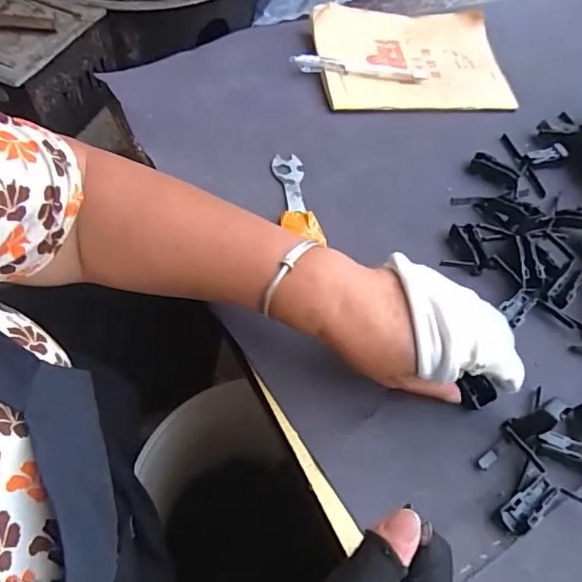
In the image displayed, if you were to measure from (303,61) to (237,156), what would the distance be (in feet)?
0.48

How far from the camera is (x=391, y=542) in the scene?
0.25 meters

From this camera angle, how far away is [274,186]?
0.48 m

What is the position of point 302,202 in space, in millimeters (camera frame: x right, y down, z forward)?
(10, -79, 476)

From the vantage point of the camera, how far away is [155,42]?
62.7 cm

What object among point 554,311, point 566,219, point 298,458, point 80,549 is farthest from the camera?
point 566,219

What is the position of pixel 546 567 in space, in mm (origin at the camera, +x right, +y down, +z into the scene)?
(163, 177, 332)

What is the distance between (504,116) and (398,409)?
37.3 cm

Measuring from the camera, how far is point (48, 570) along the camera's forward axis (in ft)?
0.87

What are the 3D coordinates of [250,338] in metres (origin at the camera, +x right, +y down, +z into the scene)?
(-0.031, 0.036, 0.394)

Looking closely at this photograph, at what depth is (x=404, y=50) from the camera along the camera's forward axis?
2.005 ft

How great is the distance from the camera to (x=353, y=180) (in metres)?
0.50

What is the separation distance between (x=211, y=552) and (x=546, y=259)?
1.768 ft

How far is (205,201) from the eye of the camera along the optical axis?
1.141 ft

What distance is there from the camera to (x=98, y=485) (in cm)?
31.4

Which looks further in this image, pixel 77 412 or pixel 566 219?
pixel 566 219

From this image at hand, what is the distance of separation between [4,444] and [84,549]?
0.07 metres

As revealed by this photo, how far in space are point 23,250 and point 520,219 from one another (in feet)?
1.32

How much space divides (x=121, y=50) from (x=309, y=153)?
0.951ft

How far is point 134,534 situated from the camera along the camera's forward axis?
16.05 inches

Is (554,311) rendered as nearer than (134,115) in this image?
Yes

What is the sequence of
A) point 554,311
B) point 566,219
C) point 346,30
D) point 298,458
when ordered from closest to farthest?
1. point 298,458
2. point 554,311
3. point 566,219
4. point 346,30

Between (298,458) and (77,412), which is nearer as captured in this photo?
(77,412)
